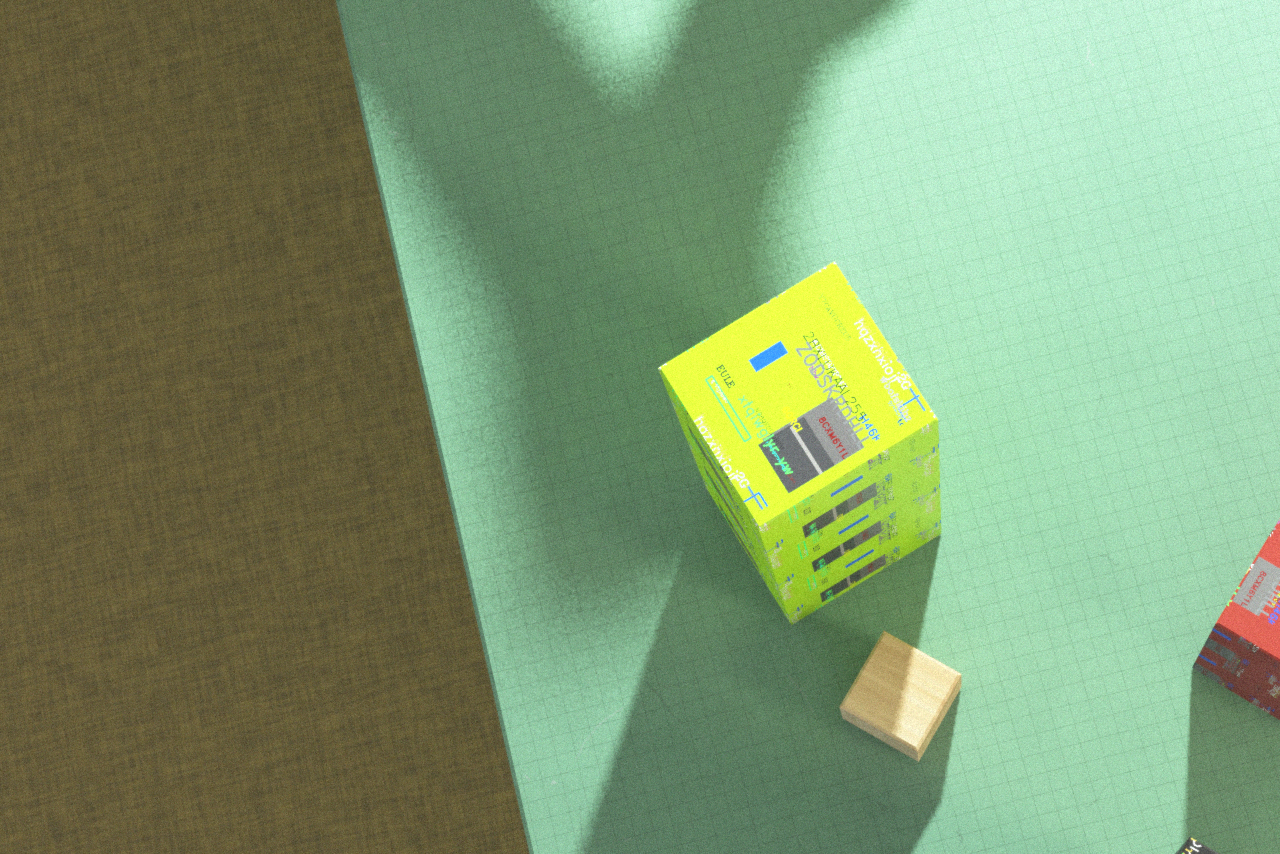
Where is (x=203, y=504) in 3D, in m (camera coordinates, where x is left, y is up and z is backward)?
(0.295, -0.052, -1.847)

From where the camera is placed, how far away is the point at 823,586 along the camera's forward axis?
1.099m

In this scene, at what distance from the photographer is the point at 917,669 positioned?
1.089 m

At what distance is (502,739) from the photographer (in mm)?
1785

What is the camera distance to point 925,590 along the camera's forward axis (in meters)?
1.132

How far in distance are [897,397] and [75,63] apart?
3.697 feet

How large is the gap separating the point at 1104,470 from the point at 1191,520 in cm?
4.1

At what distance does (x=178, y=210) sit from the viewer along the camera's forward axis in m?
1.900

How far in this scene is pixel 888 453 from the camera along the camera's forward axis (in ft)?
3.123

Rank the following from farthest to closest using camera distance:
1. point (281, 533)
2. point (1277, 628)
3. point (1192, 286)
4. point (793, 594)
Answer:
point (281, 533), point (1192, 286), point (793, 594), point (1277, 628)

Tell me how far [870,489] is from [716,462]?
6.6cm

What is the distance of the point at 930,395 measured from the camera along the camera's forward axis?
1.152 meters

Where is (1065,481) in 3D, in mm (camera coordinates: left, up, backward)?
(-177, -23, -1137)

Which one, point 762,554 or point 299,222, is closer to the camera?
point 762,554

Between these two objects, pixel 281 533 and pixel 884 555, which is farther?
pixel 281 533

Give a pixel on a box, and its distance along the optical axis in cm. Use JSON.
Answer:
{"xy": [811, 441], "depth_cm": 95.1}

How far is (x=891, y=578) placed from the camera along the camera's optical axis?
1.135 m

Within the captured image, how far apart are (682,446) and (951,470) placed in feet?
0.374
